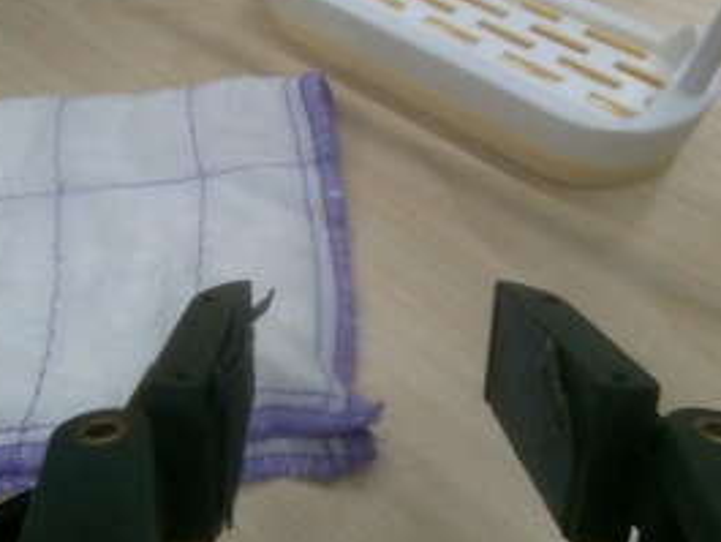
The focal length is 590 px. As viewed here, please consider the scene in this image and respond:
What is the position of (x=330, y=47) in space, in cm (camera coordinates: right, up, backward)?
(-1.1, 8.1, -21.6)

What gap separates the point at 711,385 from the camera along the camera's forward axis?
160mm

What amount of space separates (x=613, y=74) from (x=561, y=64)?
0.054 feet

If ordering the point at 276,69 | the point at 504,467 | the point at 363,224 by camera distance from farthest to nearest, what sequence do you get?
the point at 276,69
the point at 363,224
the point at 504,467

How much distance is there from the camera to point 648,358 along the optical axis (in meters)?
0.163

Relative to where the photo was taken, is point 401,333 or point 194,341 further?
point 401,333

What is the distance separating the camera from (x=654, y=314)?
170 millimetres

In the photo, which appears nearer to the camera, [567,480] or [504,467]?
[567,480]

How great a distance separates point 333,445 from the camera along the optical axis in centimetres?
14.5

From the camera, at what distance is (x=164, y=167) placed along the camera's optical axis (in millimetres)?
196

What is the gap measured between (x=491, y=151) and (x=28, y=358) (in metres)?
0.156

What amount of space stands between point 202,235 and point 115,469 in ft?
0.428

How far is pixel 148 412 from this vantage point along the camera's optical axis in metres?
0.069

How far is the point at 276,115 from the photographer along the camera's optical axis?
0.673 feet

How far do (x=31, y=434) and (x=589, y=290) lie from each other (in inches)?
6.26

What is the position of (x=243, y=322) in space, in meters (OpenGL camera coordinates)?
(-0.018, -0.008, -0.090)

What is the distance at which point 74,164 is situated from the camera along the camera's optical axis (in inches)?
7.77
